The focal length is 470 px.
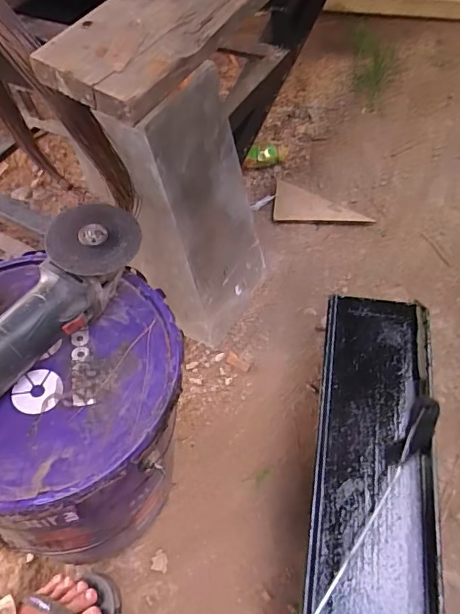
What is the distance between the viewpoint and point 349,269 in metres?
1.04

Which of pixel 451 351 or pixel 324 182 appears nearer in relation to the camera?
pixel 451 351

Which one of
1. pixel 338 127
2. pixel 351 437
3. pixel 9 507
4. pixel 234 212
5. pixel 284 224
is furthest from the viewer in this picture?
pixel 338 127

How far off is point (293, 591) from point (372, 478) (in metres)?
0.21

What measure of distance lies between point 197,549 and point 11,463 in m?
0.40

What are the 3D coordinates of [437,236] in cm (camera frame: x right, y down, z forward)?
(46.9, -16.1, 107.0)

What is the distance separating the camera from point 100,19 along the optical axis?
1.173 feet

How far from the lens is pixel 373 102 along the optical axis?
4.799 ft

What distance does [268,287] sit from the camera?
101.6 centimetres

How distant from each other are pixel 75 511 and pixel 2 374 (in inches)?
6.30

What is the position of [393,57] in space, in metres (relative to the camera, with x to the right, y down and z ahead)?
(0.568, -0.866, 1.643)

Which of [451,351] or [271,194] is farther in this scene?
[271,194]

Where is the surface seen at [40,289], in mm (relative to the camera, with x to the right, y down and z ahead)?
(-193, -18, 482)

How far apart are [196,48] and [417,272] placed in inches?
31.56

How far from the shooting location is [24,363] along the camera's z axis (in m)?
0.46

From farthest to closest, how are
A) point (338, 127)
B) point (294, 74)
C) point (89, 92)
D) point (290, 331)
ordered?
1. point (294, 74)
2. point (338, 127)
3. point (290, 331)
4. point (89, 92)

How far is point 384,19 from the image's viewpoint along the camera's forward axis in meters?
1.85

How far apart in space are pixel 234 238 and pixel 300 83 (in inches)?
37.33

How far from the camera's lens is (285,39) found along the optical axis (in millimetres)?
1130

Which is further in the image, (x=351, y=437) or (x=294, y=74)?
(x=294, y=74)

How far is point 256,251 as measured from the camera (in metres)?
0.96

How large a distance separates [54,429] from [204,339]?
1.621ft

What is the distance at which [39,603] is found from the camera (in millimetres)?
632
